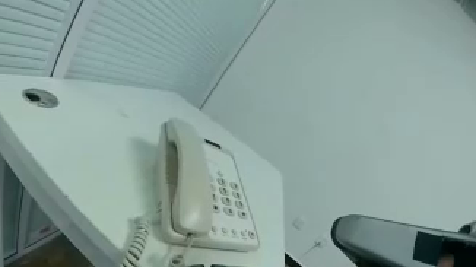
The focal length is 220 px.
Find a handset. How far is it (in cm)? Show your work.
Location: (181, 155)
Endpoints: (158, 181), (209, 178)
Size in pixels = sqrt((209 - 158)^2 + (181 - 178)^2) = 51 px
Real size: about 6.5 cm
Distance from the camera = focal length * real size / size in pixels = 220 * 6.5 / 51 = 28.0 cm
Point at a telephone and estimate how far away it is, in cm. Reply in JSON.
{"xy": [203, 199], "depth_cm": 25.9}
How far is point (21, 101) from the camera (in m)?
0.293
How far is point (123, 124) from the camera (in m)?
0.449
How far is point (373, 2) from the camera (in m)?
1.070
